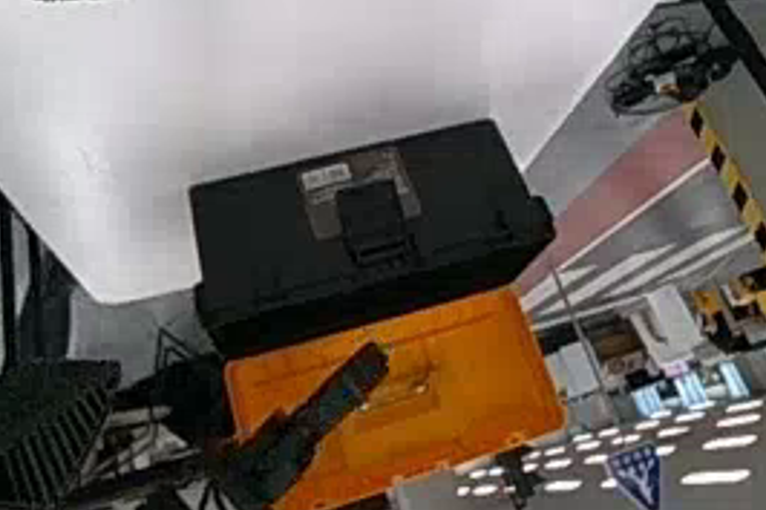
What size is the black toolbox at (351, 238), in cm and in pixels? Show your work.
True size ≈ 32.4 cm
Edges: (204, 275), (528, 194)
Size in the image = √((528 - 204)² + (275 - 194)²) = 334 px
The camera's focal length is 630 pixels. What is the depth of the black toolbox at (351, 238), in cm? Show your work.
Depth = focal length × true size / size in the image = 630 × 32.4 / 334 = 61.1 cm
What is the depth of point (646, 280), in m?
6.68
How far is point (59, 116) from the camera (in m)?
0.47
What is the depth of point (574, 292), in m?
6.05
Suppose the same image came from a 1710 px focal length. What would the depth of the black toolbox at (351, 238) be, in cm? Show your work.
Depth = focal length × true size / size in the image = 1710 × 32.4 / 334 = 165.9 cm
